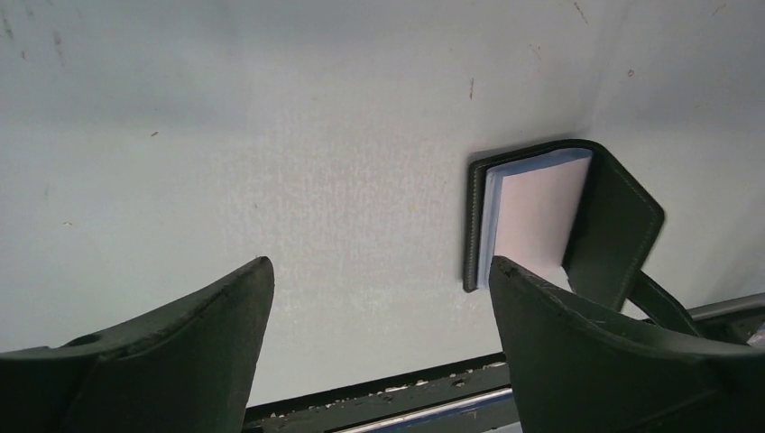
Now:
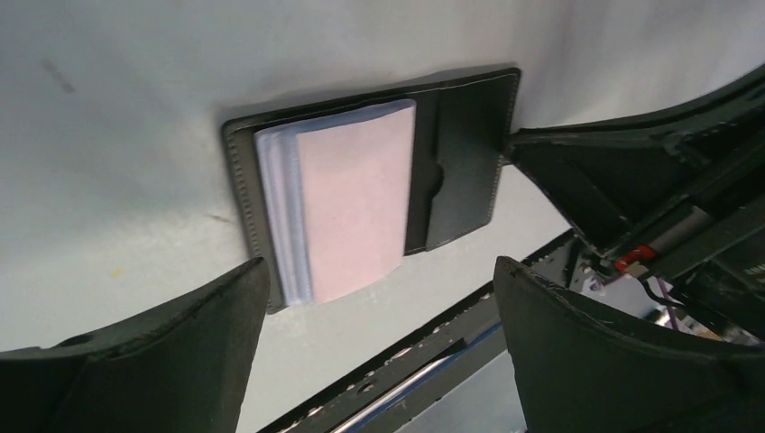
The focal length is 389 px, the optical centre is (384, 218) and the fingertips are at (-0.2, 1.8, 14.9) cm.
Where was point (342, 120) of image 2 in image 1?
[536, 164]
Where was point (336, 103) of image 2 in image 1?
[538, 147]
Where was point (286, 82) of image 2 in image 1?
[511, 136]
